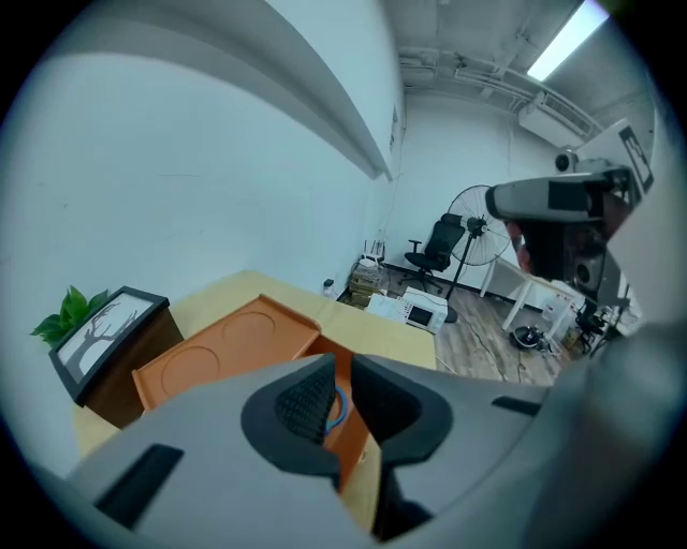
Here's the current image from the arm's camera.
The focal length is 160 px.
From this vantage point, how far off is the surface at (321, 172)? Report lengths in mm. 799 mm
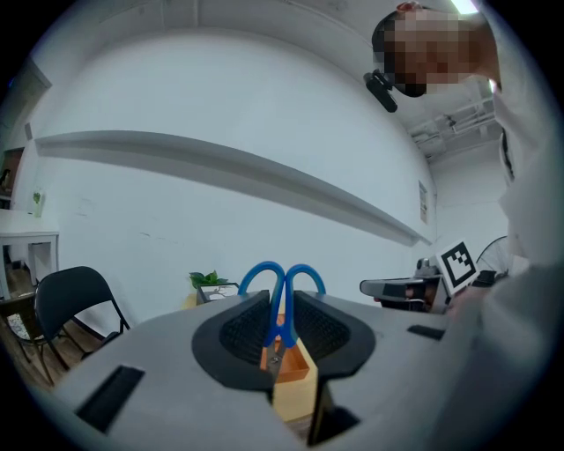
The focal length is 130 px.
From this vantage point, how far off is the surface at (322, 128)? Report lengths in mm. 743 mm
